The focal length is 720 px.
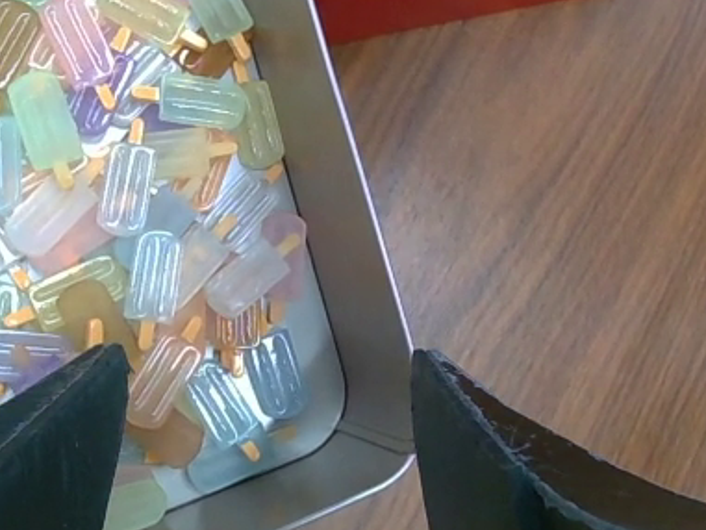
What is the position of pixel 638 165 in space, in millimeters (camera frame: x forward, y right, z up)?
(305, 118, 41)

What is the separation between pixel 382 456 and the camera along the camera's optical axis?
20.1 centimetres

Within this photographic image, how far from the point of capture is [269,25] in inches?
8.46

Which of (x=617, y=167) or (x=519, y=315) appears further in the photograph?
(x=617, y=167)

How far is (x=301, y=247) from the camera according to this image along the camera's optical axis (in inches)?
9.19

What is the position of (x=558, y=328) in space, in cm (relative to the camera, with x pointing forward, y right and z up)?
(28.2, 7.8, -2.4)

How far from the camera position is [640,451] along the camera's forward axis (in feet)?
0.964

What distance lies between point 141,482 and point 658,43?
0.891 feet

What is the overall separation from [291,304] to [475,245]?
0.077 m

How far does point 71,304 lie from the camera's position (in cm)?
20.0

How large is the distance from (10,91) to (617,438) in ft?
0.819

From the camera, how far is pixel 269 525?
0.178 m

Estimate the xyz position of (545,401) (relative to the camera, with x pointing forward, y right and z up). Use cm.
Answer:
(27.7, 7.2, -5.1)

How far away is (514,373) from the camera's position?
273mm

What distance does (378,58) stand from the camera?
10.22 inches

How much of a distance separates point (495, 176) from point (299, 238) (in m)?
0.088

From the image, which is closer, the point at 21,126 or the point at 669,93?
the point at 21,126

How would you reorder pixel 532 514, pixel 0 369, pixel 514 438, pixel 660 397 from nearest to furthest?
1. pixel 532 514
2. pixel 514 438
3. pixel 0 369
4. pixel 660 397

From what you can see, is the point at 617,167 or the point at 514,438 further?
the point at 617,167

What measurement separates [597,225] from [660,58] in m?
0.083

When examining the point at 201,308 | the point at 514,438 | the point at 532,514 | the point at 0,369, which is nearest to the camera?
the point at 532,514

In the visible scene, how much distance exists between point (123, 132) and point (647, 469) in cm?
23.6

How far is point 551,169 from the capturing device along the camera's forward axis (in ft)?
0.940
